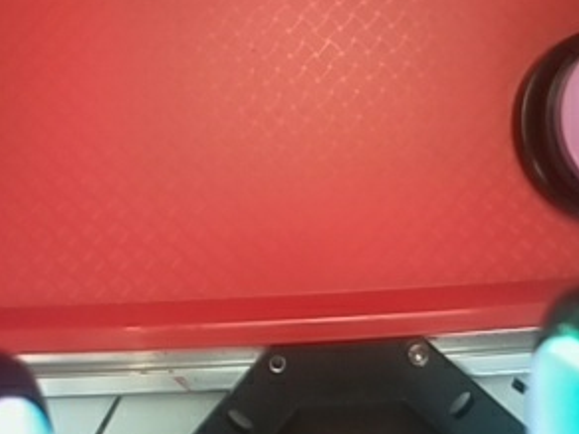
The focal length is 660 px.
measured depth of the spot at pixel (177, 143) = 29.6 centimetres
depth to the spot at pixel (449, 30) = 29.6 centimetres
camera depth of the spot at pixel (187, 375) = 30.0 centimetres
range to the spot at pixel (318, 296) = 29.6 centimetres
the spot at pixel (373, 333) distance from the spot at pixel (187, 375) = 8.6 centimetres
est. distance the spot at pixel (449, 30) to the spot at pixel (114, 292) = 19.4 centimetres
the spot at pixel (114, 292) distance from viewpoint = 29.6 centimetres
